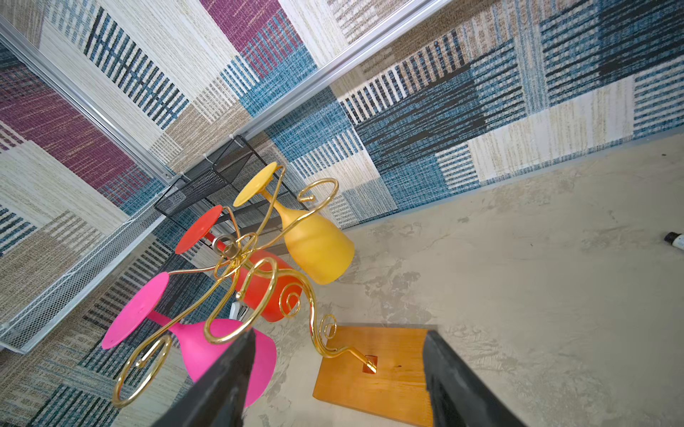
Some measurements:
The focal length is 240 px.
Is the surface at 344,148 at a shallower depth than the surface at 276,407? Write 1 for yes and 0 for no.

0

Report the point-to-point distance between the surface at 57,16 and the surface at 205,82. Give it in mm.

340 mm.

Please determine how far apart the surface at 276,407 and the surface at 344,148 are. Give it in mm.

551 mm.

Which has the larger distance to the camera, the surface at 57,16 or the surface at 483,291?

The surface at 57,16.

